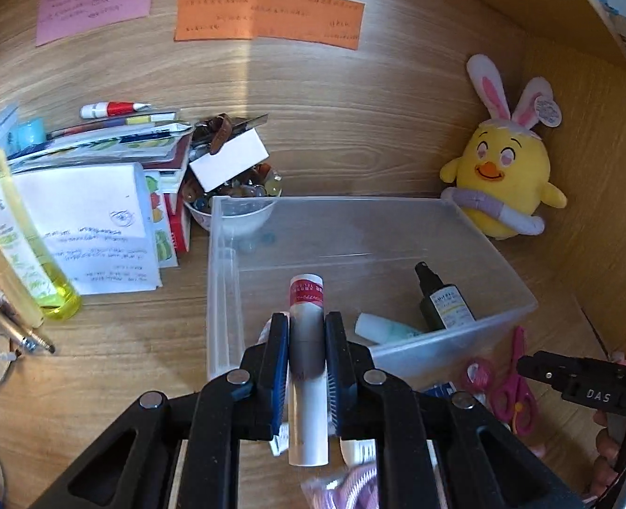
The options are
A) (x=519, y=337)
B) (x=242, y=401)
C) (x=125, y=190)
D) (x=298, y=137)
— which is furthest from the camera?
(x=298, y=137)

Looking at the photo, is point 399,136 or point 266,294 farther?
point 399,136

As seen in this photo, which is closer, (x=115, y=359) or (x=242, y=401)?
(x=242, y=401)

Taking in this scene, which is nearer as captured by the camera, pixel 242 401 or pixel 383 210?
pixel 242 401

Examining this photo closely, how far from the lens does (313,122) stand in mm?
303

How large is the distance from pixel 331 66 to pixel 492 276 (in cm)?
26.8

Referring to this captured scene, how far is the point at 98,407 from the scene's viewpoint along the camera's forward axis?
0.496 feet

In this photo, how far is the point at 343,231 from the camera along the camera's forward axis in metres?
0.28

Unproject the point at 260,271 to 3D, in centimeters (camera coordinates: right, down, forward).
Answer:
(-5.0, 1.6, 27.3)

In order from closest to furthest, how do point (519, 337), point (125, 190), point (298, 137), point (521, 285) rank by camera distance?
1. point (125, 190)
2. point (521, 285)
3. point (519, 337)
4. point (298, 137)

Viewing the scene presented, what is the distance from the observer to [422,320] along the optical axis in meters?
0.26

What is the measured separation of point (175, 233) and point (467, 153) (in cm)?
38.8

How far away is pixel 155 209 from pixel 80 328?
0.437ft

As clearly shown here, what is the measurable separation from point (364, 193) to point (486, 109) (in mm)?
261

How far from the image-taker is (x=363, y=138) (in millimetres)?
341

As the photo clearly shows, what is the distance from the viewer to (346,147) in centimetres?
34.0

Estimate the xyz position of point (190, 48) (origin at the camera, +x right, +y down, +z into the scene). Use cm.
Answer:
(-11.4, -19.2, 20.3)

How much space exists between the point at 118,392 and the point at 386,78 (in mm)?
414

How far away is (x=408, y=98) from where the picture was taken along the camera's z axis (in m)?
0.32

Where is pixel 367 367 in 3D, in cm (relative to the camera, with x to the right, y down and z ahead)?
(1.7, 3.6, 8.5)

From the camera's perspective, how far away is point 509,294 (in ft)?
0.70

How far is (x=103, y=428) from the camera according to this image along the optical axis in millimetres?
141

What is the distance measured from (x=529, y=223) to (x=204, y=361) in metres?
0.41
